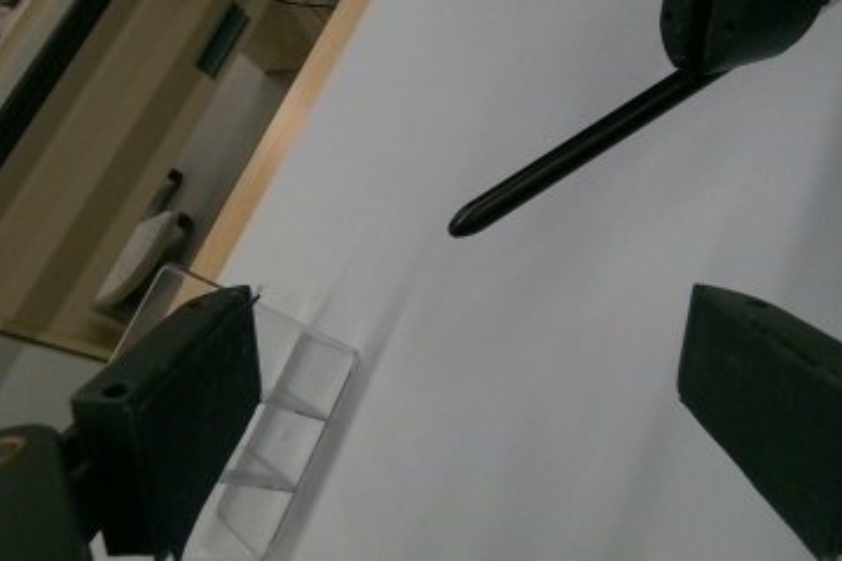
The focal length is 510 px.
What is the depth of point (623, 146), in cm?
25.5
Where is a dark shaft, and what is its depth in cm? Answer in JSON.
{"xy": [679, 87], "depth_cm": 12.2}
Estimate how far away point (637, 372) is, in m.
0.207
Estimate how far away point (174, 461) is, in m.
0.069
